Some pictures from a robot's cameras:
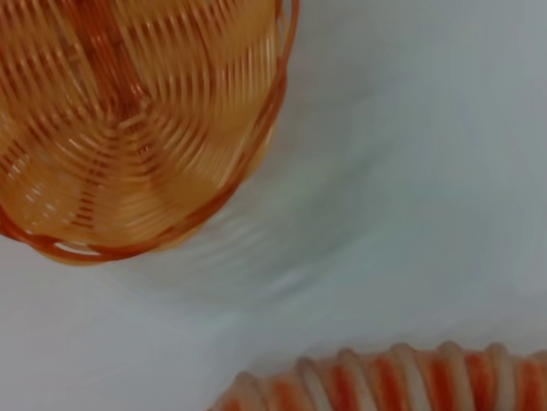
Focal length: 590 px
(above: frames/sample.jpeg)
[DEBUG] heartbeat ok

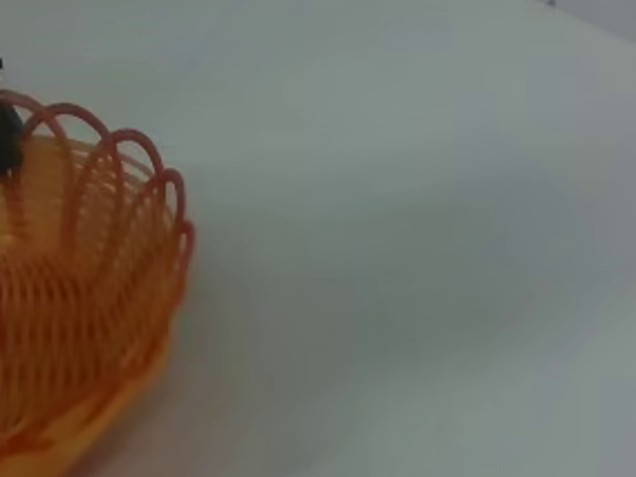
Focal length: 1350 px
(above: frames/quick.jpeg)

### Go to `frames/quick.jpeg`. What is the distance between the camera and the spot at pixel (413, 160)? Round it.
~56 cm

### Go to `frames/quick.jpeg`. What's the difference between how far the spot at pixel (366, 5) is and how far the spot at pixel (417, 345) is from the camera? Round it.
~25 cm

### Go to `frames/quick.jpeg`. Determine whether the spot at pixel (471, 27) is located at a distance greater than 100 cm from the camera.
no

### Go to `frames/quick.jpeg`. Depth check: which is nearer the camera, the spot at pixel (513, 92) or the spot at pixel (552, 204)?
the spot at pixel (552, 204)

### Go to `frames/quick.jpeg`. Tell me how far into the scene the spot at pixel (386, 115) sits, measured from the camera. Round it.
~60 cm

